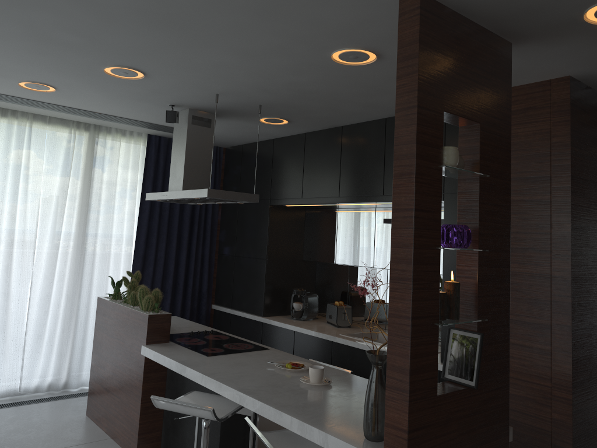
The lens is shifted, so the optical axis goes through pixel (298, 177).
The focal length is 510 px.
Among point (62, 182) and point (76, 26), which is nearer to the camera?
point (76, 26)

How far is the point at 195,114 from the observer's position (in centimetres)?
423

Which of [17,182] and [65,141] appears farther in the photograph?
[65,141]

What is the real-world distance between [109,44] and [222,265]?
338 cm

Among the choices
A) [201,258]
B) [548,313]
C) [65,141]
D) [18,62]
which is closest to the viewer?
[548,313]

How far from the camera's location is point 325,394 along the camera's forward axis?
8.69ft

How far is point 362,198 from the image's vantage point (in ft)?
13.9

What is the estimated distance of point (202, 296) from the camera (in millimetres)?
5786

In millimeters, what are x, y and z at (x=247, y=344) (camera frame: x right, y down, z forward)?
(-371, 1210, 3747)

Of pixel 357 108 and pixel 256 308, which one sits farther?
pixel 256 308

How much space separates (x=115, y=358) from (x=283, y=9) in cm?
301

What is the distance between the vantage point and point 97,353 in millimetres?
4236

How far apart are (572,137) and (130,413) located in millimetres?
3382

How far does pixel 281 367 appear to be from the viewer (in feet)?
10.2

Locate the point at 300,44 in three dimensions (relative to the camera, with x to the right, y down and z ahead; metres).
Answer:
(0.01, -0.70, 2.69)

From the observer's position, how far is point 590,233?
2986 mm

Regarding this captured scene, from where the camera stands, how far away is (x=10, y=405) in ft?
14.5

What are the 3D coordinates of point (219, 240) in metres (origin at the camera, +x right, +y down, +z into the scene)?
(-0.90, 0.71, 5.86)

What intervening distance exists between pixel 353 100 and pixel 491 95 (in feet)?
4.68

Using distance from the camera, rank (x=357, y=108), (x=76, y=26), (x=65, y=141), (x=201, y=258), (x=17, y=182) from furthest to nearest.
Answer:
1. (x=201, y=258)
2. (x=65, y=141)
3. (x=17, y=182)
4. (x=357, y=108)
5. (x=76, y=26)

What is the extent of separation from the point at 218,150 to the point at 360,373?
3046 mm

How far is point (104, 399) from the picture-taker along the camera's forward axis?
4015 millimetres

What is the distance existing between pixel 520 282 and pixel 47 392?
428cm
